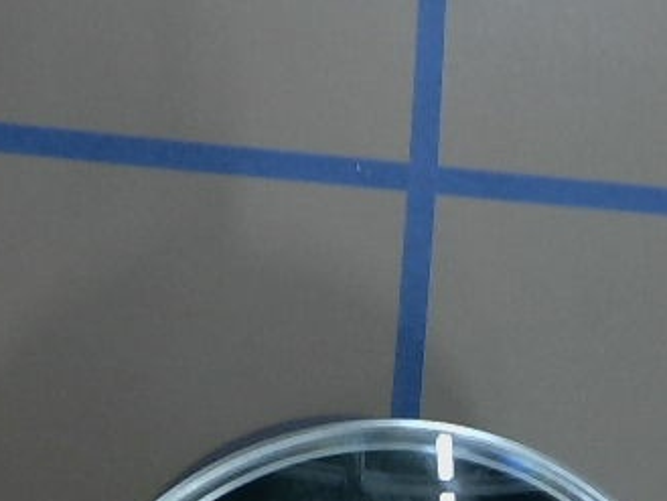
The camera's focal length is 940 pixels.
[INFO] measured depth of the spot at <595, 406>: 32.8 centimetres
[INFO] range to the spot at <177, 185>: 31.5 centimetres
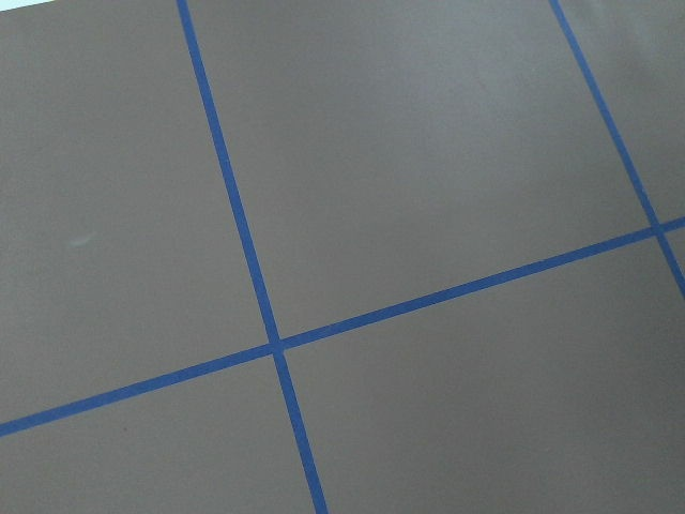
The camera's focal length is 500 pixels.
[INFO] measured depth of the spot at <493, 233>: 49.0 centimetres
[INFO] range to the spot at <218, 96>: 49.7 centimetres
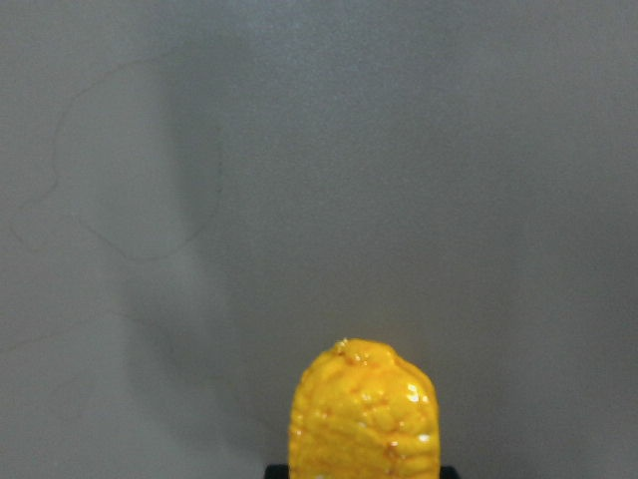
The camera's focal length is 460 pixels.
[INFO] measured depth of the spot at <416, 408>: 13.4 centimetres
[INFO] range to the spot at <87, 357>: 17.2 centimetres
